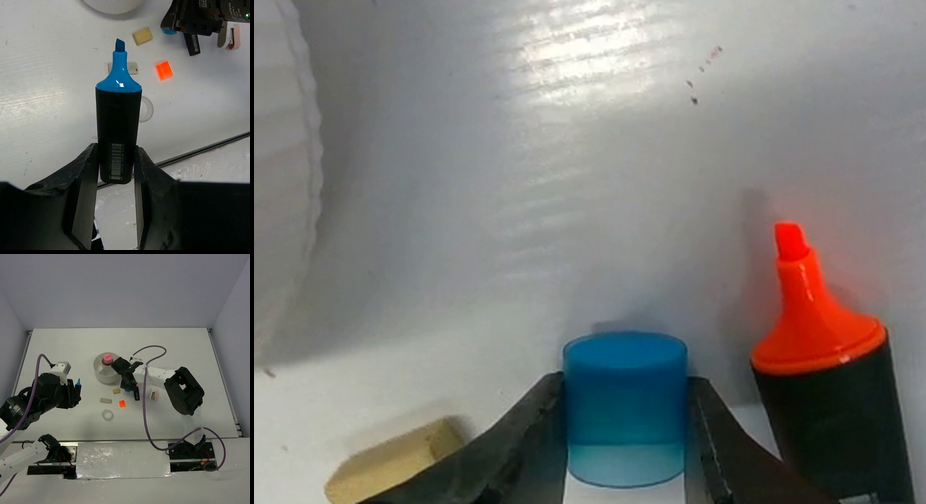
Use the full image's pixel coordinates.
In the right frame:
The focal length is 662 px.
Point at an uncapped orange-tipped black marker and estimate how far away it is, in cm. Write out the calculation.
Position in the image: (826, 372)
Opposite edges: (754, 378), (892, 355)
Size in pixels = sqrt((892 - 754)^2 + (378 - 355)^2) = 140 px
Real size: about 2.7 cm
Depth = focal length * real size / size in pixels = 662 * 2.7 / 140 = 12.8 cm
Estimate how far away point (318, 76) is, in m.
0.126
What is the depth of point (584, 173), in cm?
13.0
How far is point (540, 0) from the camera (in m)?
0.118
